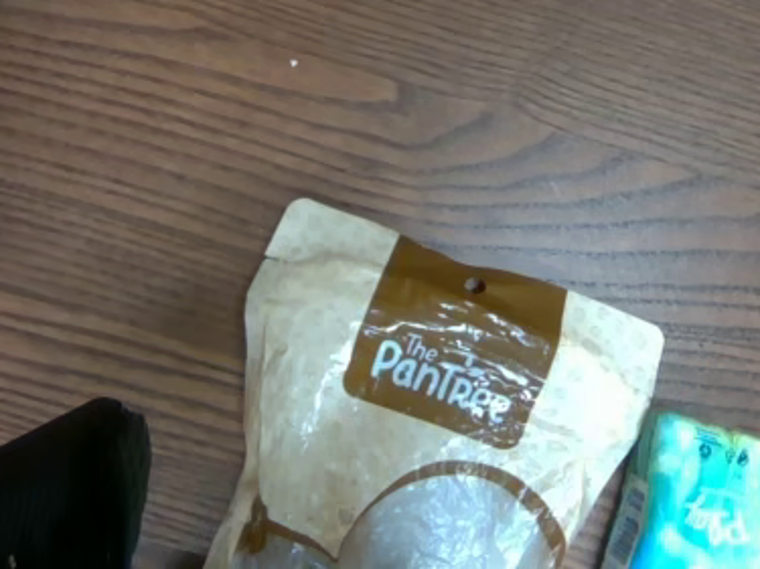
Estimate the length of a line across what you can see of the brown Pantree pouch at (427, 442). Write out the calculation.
Physical span ≈ 13.3 cm
Edge pixels: (246, 380), (594, 501)
Span in pixels = sqrt((594 - 246)^2 + (501 - 380)^2) = 368 px
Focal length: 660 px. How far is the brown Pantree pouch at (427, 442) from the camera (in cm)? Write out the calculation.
Distance = focal length * physical span / span in pixels = 660 * 13.3 / 368 = 23.9 cm
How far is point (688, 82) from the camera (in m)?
0.286
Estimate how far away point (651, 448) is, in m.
0.237
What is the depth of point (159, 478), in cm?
23.9
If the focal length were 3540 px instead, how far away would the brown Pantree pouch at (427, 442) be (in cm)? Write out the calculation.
Distance = focal length * physical span / span in pixels = 3540 * 13.3 / 368 = 127.9 cm
